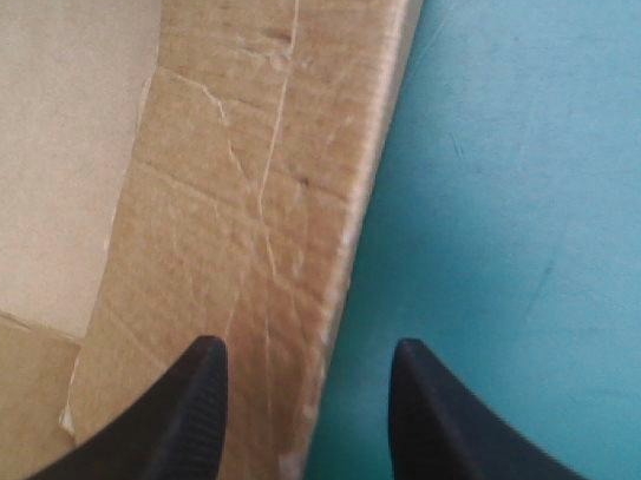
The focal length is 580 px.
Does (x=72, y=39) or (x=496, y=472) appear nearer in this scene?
(x=496, y=472)

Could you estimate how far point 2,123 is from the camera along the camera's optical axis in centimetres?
23.7

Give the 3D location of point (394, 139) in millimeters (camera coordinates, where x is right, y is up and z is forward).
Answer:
(27, 37, 215)

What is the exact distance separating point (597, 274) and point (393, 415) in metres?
0.124

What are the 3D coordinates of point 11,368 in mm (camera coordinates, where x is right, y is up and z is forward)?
(-125, -52, 235)

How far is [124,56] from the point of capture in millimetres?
225

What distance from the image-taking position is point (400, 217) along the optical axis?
0.713 ft

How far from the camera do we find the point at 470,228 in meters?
0.213

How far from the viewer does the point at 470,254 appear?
0.214 m

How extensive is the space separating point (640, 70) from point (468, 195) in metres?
0.068

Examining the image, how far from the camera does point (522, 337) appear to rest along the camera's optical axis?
21.3 cm

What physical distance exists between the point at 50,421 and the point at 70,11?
16.2cm

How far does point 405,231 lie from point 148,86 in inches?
4.44

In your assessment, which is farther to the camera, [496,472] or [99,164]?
[99,164]

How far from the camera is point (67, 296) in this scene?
24.0 cm

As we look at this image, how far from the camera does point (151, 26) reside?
22.2 cm

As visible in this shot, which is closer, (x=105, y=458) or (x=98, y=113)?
(x=105, y=458)

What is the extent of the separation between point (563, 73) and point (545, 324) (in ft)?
0.287

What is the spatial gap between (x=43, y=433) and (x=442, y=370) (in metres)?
0.185

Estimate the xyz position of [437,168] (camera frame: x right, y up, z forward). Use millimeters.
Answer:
(42, 26, 213)

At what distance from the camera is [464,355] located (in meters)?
0.218
